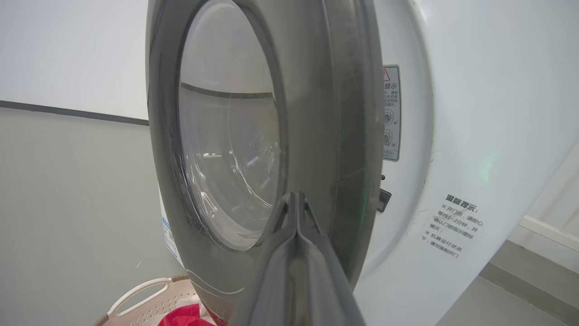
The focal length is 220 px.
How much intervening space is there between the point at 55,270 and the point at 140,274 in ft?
0.636

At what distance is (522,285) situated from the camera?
2.231 feet

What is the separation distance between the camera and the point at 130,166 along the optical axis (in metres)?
0.959

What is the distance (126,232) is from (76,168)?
0.441 meters

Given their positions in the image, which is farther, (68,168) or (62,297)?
(68,168)

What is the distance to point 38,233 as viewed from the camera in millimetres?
581

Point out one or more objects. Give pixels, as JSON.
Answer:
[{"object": "white washing machine", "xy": [474, 112]}]

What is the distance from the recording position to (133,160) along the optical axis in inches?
39.43

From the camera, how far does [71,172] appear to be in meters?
0.837

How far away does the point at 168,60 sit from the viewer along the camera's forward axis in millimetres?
291

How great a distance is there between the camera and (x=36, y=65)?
1024mm

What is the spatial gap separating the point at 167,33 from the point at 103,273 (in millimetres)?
601

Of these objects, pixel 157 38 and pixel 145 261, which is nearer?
pixel 157 38

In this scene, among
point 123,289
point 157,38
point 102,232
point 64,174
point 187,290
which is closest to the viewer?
point 157,38

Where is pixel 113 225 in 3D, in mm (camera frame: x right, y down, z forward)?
(-529, 204, 673)

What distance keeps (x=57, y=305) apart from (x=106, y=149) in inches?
30.26

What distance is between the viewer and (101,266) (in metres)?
0.550

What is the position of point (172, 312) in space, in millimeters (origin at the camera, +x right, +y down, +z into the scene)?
(-212, 290, 410)
